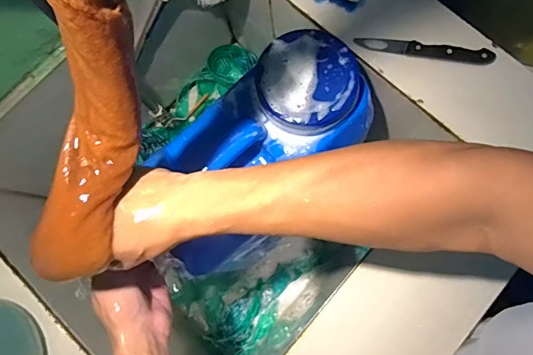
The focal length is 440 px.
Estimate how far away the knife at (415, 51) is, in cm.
56.4
